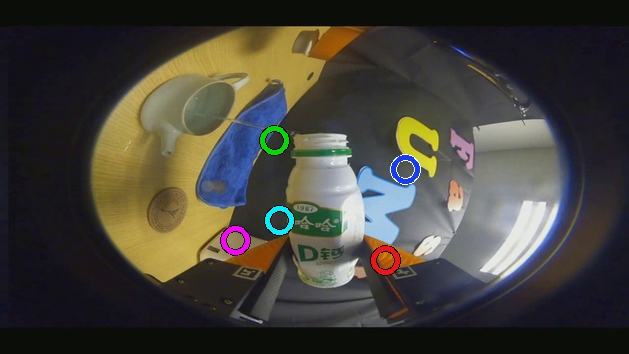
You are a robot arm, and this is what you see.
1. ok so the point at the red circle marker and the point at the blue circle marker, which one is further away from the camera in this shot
the point at the blue circle marker
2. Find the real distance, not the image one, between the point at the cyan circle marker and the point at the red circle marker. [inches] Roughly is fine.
19 in
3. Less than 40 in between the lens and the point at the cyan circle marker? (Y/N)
Y
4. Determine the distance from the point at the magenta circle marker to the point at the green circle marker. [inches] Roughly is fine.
16 in
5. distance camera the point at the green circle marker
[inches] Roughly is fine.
19 in
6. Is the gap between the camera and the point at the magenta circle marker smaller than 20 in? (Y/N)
Y
